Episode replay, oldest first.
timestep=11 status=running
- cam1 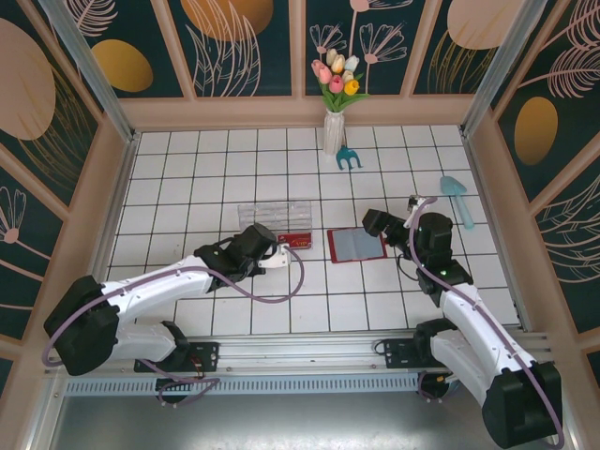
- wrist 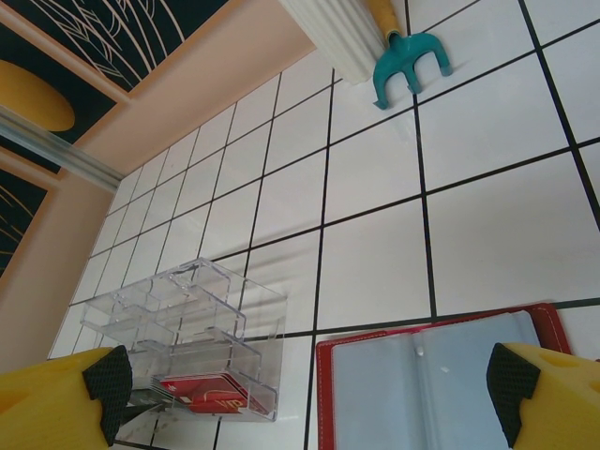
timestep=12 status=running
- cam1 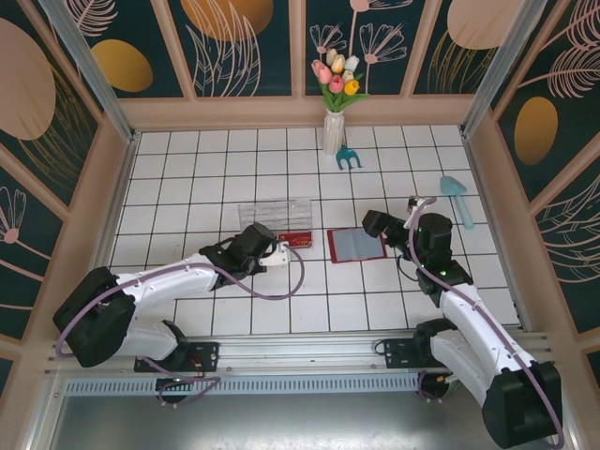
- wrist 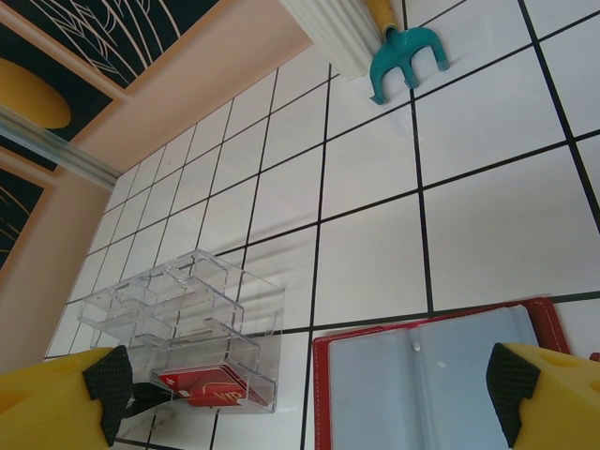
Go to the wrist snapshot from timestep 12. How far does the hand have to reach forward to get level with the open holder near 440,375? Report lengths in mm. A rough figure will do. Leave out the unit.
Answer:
87
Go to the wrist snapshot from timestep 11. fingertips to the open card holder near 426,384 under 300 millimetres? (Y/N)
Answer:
Y
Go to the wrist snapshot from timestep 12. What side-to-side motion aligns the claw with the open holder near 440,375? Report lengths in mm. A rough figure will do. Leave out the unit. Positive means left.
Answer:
-80
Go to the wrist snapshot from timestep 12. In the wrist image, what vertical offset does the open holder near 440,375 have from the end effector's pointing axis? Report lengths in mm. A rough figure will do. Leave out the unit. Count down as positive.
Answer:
+100
